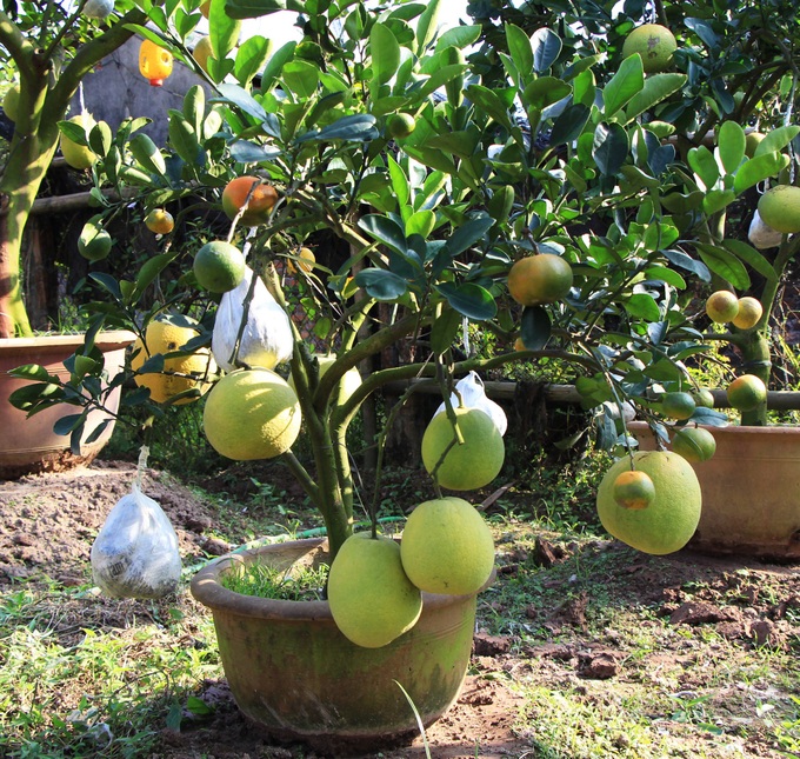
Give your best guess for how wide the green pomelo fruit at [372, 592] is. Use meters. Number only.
0.143
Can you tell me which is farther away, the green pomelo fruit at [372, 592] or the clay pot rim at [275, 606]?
clay pot rim
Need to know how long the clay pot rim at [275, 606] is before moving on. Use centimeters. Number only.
43.9
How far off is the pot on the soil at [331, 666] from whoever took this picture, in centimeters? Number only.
185.6
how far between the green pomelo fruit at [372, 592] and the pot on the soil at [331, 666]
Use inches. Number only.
13.9
